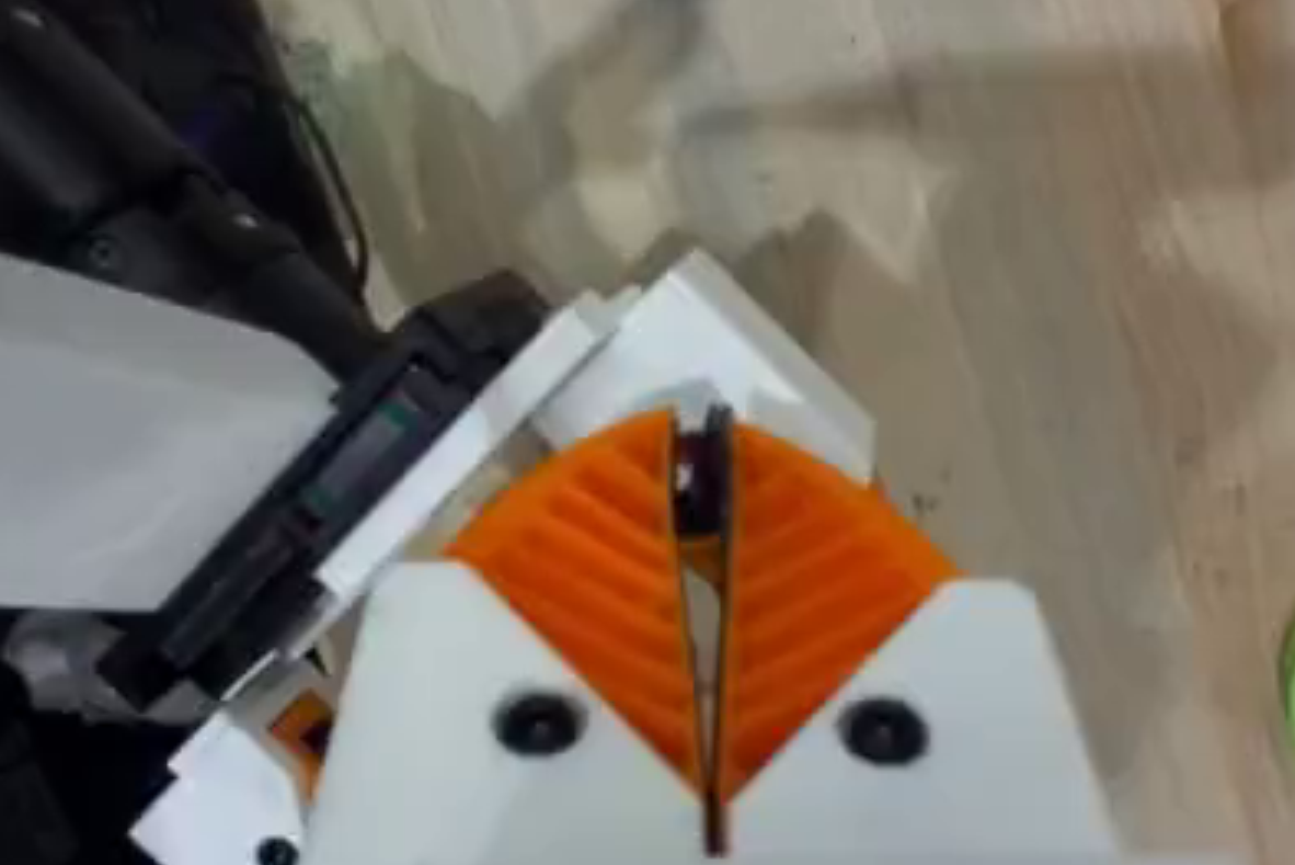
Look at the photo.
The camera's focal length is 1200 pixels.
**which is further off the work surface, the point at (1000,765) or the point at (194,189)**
point at (1000,765)

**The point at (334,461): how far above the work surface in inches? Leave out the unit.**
7.2

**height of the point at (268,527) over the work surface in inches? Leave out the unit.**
7.5

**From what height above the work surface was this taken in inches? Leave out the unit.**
15.0

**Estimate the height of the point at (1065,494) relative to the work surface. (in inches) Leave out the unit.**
0.0

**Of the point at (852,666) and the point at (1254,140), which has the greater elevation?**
point at (852,666)

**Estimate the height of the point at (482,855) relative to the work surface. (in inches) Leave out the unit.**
12.3

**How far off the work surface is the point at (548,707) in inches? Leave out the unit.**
11.8

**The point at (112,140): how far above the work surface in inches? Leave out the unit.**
6.7

